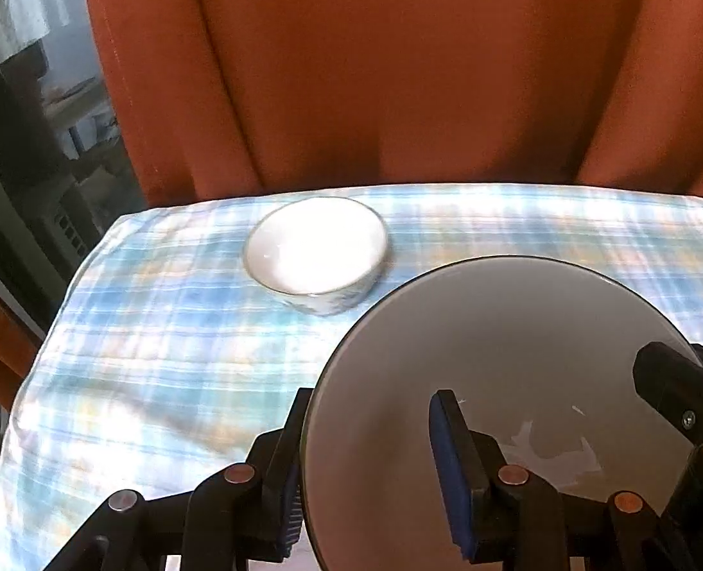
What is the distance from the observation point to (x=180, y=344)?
359 millimetres

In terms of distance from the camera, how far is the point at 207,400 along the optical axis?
0.317 m

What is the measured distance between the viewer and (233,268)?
42.2 centimetres

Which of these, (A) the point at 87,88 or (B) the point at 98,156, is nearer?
(A) the point at 87,88

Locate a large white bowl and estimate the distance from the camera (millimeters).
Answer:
(497, 349), 126 millimeters

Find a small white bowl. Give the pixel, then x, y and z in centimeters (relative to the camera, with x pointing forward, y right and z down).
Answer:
(316, 250), at (38.7, -3.5, -3.4)

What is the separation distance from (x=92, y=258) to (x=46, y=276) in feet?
2.996

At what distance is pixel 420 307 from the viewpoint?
11.6 centimetres

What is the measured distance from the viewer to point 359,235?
0.363 meters

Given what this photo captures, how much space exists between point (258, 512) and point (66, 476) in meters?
0.346

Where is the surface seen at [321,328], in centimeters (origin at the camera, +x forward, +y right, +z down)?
(35.9, -2.7, 3.9)

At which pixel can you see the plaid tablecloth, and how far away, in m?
[144, 337], 0.368 m

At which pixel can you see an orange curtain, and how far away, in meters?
(401, 29), 0.339 meters

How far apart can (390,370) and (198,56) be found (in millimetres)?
397

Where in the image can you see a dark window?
(3, 106)

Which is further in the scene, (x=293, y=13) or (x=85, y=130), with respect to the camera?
(x=85, y=130)

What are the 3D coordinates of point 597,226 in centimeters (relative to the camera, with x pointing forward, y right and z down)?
(42.2, 30.6, -7.6)

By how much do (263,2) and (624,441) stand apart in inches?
17.07

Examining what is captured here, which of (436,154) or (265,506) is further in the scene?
(436,154)

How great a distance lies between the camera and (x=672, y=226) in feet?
1.352

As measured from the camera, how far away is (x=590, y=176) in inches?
17.46

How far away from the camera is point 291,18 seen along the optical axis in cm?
32.9
